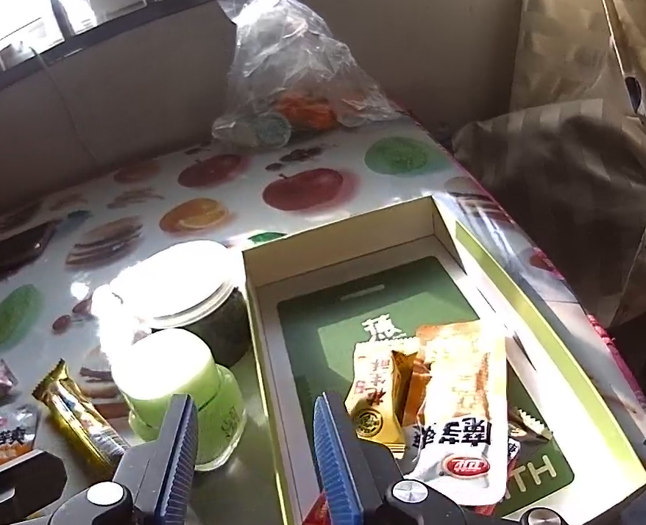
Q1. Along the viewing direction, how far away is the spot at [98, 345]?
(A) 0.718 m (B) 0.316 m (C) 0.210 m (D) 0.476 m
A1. B

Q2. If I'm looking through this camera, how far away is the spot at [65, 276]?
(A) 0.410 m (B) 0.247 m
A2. A

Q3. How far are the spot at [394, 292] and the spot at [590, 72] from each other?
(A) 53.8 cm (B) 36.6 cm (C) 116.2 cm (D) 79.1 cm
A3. A

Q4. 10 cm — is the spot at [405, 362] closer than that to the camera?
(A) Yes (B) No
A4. B

